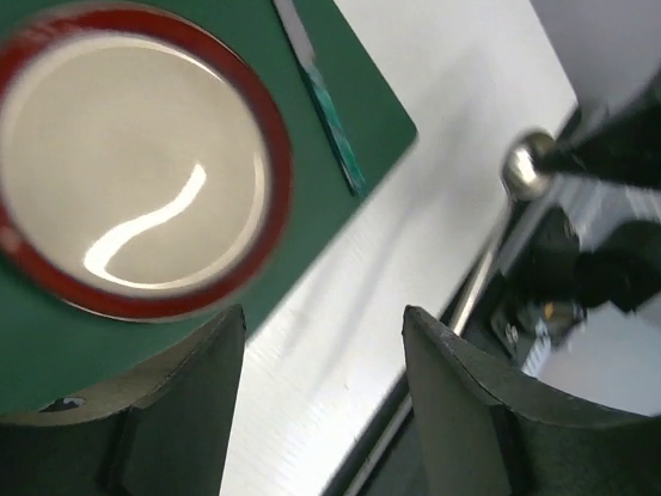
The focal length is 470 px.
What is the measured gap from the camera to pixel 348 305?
40.5 cm

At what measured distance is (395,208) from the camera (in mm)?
443

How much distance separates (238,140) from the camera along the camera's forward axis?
345 millimetres

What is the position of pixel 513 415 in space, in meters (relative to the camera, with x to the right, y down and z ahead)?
(0.026, 0.024, 0.065)

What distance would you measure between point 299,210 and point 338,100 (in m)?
0.108

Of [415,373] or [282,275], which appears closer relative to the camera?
[415,373]

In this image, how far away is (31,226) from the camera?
268 millimetres

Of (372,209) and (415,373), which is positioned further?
(372,209)

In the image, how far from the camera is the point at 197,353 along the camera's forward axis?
0.102 metres

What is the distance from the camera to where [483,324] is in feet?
1.638

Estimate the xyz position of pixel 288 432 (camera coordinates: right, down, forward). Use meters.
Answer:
(-0.033, 0.146, 0.366)

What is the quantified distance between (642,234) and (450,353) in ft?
1.431

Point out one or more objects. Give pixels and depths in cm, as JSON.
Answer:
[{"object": "plate", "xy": [128, 159], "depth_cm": 30.2}]

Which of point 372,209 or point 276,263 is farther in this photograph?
point 372,209

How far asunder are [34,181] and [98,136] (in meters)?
0.047

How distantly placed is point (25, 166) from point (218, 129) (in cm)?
12.4

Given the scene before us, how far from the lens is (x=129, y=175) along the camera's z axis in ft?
0.991

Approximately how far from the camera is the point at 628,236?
446mm
